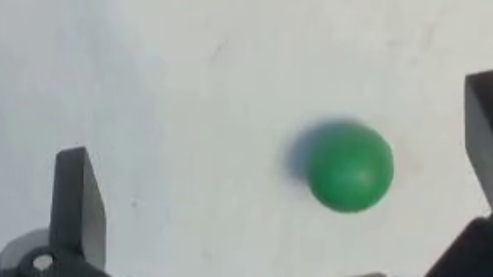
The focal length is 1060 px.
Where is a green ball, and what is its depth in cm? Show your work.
Pixel: (351, 157)
Endpoints: (350, 124), (350, 211)
Size in the image = 211 − 124 = 87 px
True size ≈ 4.2 cm
Distance from the camera = focal length × true size / size in the image = 1060 × 4.2 / 87 = 51.2 cm
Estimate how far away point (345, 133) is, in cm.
50.8
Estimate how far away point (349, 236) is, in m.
0.578
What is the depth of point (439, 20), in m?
0.491
